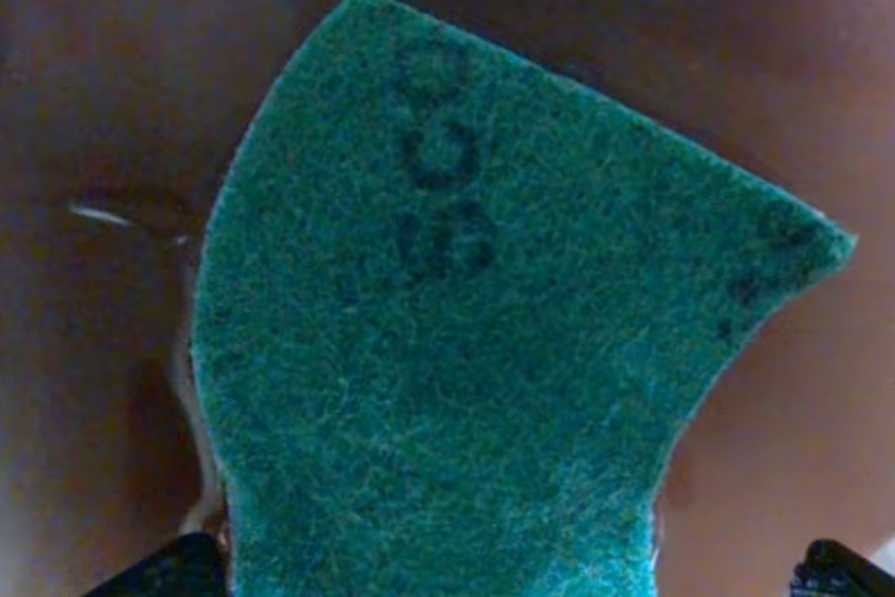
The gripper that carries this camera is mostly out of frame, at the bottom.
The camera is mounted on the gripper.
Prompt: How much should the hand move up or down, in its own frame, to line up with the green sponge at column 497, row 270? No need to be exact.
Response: Shift 4 centimetres up.

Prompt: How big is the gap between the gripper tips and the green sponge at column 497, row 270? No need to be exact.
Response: 4 centimetres from the fingertips.

